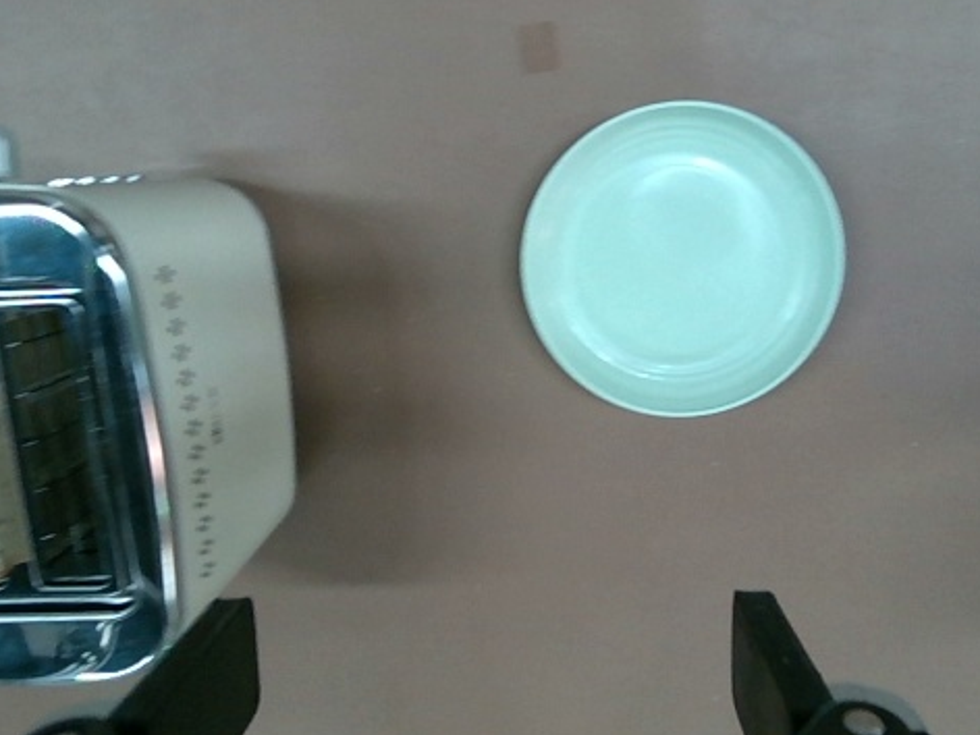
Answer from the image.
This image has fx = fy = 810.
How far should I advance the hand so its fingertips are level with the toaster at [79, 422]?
22.0cm
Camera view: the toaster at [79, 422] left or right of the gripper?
left
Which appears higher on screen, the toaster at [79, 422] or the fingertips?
the toaster at [79, 422]
